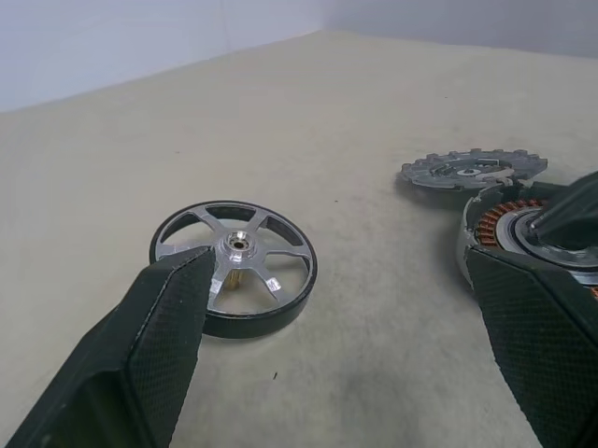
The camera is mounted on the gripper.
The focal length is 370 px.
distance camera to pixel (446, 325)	7 in
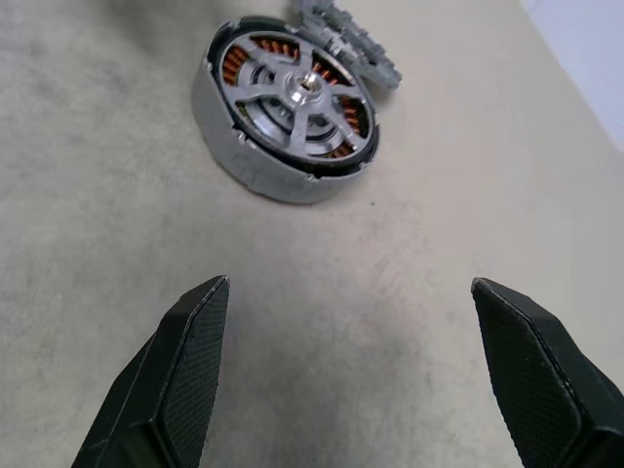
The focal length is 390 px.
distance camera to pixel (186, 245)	6 in
